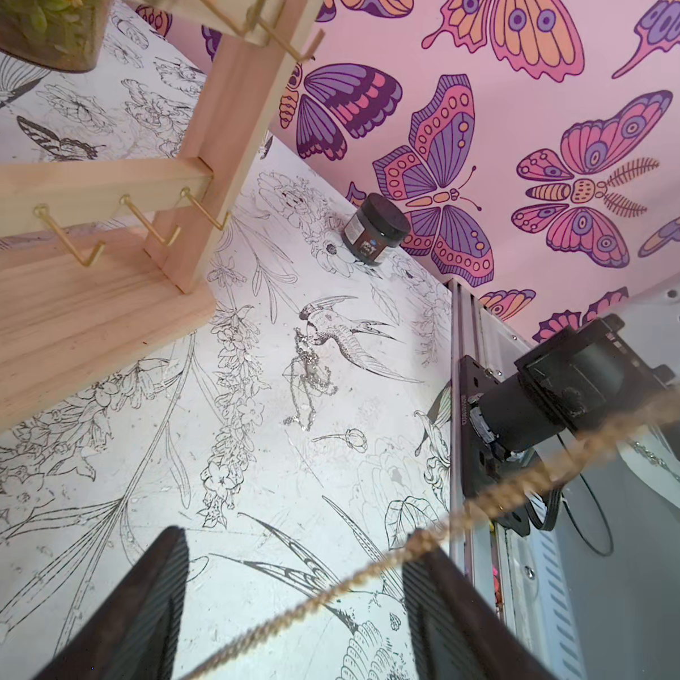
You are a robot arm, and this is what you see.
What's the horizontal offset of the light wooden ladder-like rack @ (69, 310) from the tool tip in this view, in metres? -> Left 0.131 metres.
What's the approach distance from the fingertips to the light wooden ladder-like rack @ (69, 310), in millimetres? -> 139 millimetres.
